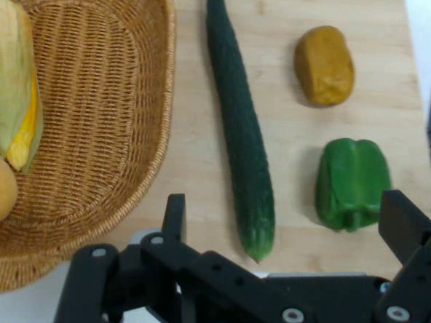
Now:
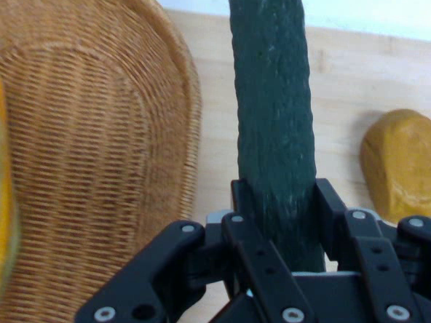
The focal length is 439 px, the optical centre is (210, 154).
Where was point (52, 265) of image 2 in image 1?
[69, 146]
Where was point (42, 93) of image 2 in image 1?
[57, 33]
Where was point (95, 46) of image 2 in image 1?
[95, 1]
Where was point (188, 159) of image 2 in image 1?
[168, 47]
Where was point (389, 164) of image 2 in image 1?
[311, 58]
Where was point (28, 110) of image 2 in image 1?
[47, 44]
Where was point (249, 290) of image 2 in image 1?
on the gripper
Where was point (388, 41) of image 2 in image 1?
out of view
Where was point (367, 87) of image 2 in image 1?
[296, 23]
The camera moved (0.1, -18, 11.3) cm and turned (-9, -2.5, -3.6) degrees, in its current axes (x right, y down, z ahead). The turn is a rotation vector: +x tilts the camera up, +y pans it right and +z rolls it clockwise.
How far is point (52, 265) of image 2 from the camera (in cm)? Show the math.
Match in image 1: (69, 146)
Lens distortion: small
Without the rotation = (69, 146) rotated by (9, 2.5, 3.6) degrees = (91, 68)
Shift in y = 68 - 265 = -197 px
Pixels from centre = 68 - 154 = -86 px
Depth = (focal length * move down - pixels from centre * move ahead) / shift = (439 * (-18) - (-86) * 11.3) / (-197) = (-7902 - (-971.8)) / (-197) = -6930.2 / (-197) = 35.2 cm
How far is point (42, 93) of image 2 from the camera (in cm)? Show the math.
Match in image 1: (57, 33)
Lens distortion: small
Without the rotation = (57, 33) rotated by (9, 2.5, 3.6) degrees = (80, -52)
Shift in y = -52 - 93 = -145 px
Pixels from centre = -52 - 154 = -206 px
Depth = (focal length * move down - pixels from centre * move ahead) / shift = (439 * (-18) - (-206) * 11.3) / (-145) = (-7902 - (-2327.8)) / (-145) = -5574.2 / (-145) = 38.4 cm
